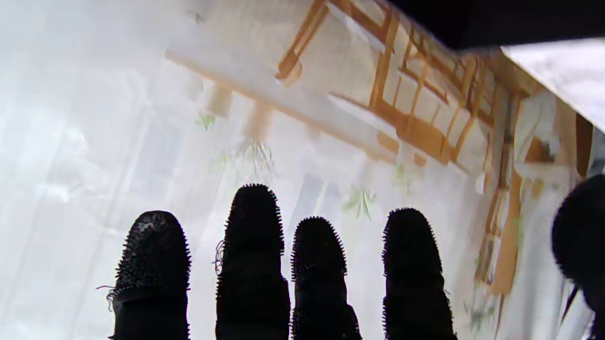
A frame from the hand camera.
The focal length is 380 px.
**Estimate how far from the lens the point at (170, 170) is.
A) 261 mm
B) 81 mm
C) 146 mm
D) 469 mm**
D

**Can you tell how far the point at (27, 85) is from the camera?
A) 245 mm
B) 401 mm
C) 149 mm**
B

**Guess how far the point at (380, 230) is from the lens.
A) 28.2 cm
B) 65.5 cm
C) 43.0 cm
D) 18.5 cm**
B

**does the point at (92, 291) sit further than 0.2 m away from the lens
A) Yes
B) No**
A

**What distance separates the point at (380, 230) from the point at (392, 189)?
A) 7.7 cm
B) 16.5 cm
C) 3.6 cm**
A

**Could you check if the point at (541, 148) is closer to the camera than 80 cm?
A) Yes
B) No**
B

